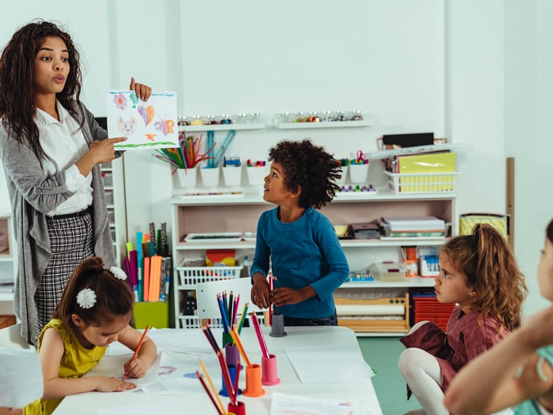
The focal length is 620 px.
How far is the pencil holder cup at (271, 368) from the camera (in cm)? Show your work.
Opposite edges: (268, 354), (273, 385)
Real span: about 7.7 cm
Span in the image = sqrt((273 - 268)^2 + (385 - 354)^2) = 31 px
Depth = focal length * real span / span in the image = 620 * 7.7 / 31 = 154.0 cm
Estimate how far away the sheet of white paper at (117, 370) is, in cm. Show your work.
Opposite edges: (88, 374), (160, 371)
Real span: about 19.2 cm
Span in the image = sqrt((160 - 88)^2 + (374 - 371)^2) = 72 px
Depth = focal length * real span / span in the image = 620 * 19.2 / 72 = 165.3 cm
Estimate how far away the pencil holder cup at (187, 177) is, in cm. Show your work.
Opposite edges: (175, 173), (197, 173)
Real span: about 13.6 cm
Span in the image = 197 - 175 = 22 px
Depth = focal length * real span / span in the image = 620 * 13.6 / 22 = 383.3 cm
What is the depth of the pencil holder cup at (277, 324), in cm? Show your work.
Opposite edges: (277, 314), (277, 337)
Real span: about 7.0 cm
Span in the image = 337 - 314 = 23 px
Depth = focal length * real span / span in the image = 620 * 7.0 / 23 = 188.7 cm
